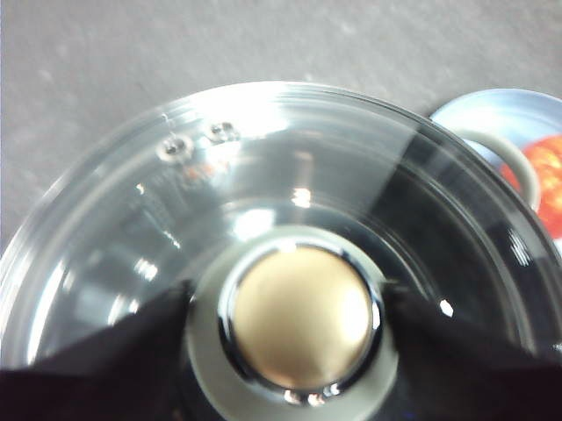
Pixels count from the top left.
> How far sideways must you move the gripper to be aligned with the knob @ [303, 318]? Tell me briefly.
The side-to-side move that centers the gripper on the knob @ [303, 318] is 0.4cm right.
